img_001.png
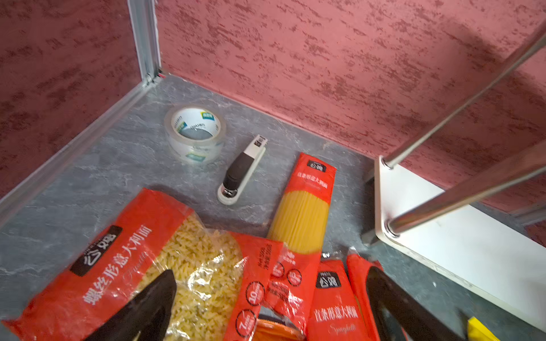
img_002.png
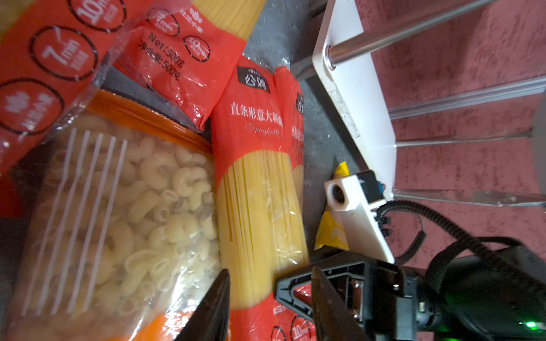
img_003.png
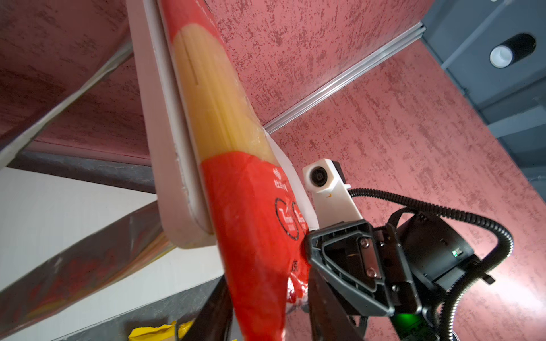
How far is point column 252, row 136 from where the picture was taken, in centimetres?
It's 10.7 centimetres away.

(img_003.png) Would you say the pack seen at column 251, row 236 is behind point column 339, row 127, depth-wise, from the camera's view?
no

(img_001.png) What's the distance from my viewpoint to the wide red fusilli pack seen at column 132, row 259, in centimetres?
Estimated at 20.2 centimetres.

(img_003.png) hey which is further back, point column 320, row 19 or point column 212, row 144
Point column 320, row 19 lies farther out.

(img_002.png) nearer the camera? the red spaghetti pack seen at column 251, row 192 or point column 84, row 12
point column 84, row 12

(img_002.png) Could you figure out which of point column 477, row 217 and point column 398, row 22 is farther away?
Point column 477, row 217, by depth.

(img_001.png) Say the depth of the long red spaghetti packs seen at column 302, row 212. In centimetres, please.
Approximately 32.8 centimetres.

